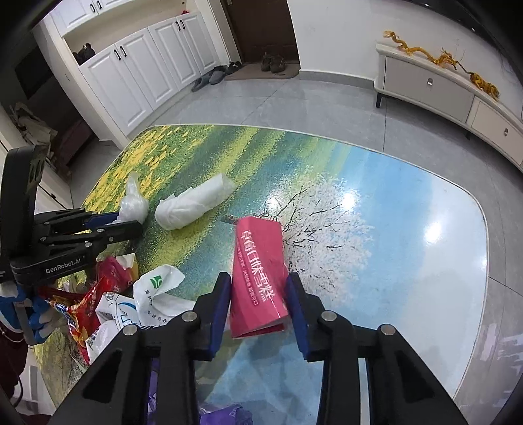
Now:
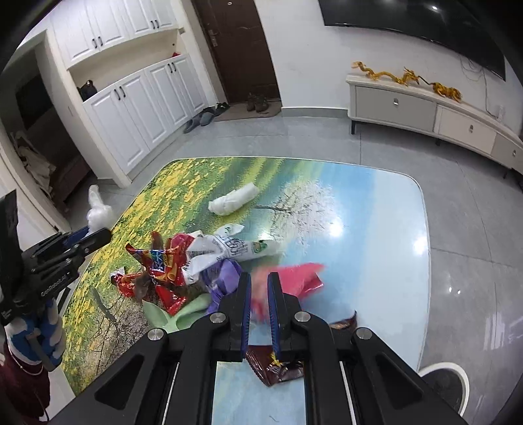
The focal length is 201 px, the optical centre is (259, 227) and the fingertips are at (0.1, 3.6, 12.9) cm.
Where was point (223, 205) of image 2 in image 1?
[169, 215]
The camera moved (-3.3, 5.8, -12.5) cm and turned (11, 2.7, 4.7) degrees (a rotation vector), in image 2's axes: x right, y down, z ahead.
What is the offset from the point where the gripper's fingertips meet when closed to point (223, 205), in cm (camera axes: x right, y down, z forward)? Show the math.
In image 1: (169, 215)
Lens distortion: small
Without the rotation = (169, 215) rotated by (-11, -2.7, -4.7) degrees = (157, 262)
Parallax in x = 157 − 223 = -66 px
Pixels from centre = 157 − 259 = -102 px
Depth = (focal length × move right − pixels from centre × move ahead) ÷ parallax = (201 × (-3.3) − (-102) × (-12.5)) ÷ (-66) = (-663.3 − 1275) ÷ (-66) = -1938.3 ÷ (-66) = 29.4 cm
Right of the camera = (x − centre x) × depth ÷ focal length = (223 − 259) × 29.4 ÷ 201 = -5.3 cm
Down from the camera = (y − centre y) × depth ÷ focal length = (205 − 227) × 29.4 ÷ 201 = -3.2 cm
From the fingertips = (right, down, depth) − fingertips = (-5.3, -3.2, 29.4) − (0.1, 3.6, 12.9) = (-5.4, -6.8, 16.5) cm
Would the fingertips close on that exact spot? no
